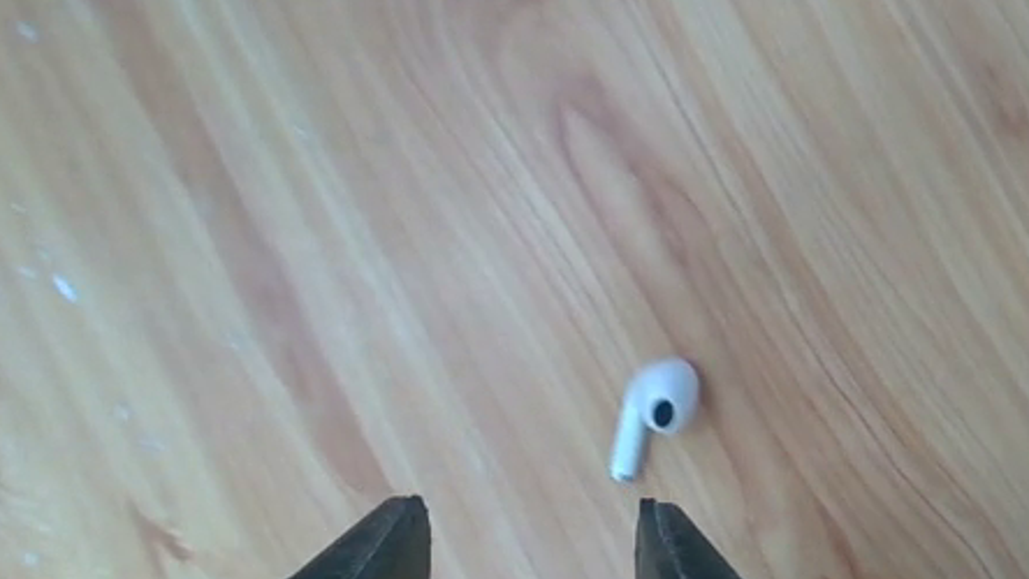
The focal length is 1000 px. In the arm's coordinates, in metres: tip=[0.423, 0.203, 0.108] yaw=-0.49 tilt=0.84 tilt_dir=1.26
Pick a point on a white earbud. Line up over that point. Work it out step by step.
White earbud: pixel (659, 401)
Spot straight below the gripper: (613, 463)
Error right in the picture ≈ 0.011 m
Error up in the picture ≈ 0.015 m
Picture right, in the arm's axes = (cos(yaw), sin(yaw)) = (cos(-0.49), sin(-0.49)) = (0.882, -0.471)
Picture up, in the arm's axes = (-sin(yaw), cos(yaw)) = (0.471, 0.882)
Move = error right * picture right + error up * picture up = 0.011 * (0.882, -0.471) + 0.015 * (0.471, 0.882) = (0.017, 0.008) m
Goal = tip + move = (0.423, 0.203) + (0.017, 0.008) = (0.440, 0.211) m
Length of the move = sqrt(0.017^2 + 0.008^2) = 0.019 m
Lined up to begin with (within 0.02 m)? 0.019 < 0.02, so yes
